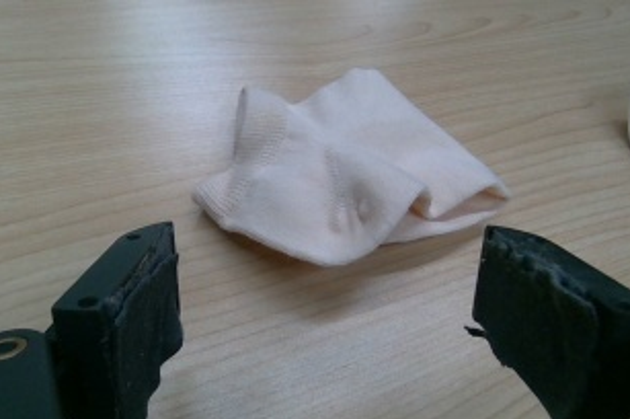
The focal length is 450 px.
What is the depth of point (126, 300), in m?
0.070
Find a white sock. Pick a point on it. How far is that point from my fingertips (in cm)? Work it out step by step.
Where the fingertips would meet: pixel (321, 276), depth ≈ 11.4 cm
White sock: pixel (351, 179), depth ≈ 14.6 cm
Ahead = object depth - fingertip depth = 14.6 - 11.4 = 3.2 cm
Right of the fingertips ≈ 1.3 cm
Down from the fingertips ≈ -2.9 cm
Distance = √(ahead² + right² + down²) = √(3.2² + 1.3² + (-2.9)²) = 4.5 cm
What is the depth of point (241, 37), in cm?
23.9
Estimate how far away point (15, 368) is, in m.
0.060
